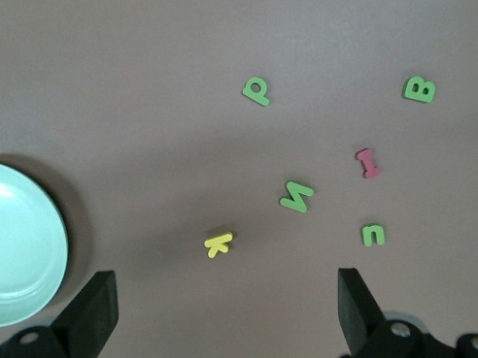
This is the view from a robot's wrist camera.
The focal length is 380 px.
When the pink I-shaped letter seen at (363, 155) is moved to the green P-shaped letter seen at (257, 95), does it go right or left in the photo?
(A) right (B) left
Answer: (B)
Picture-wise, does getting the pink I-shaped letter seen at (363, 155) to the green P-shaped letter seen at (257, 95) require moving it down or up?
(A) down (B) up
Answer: (B)
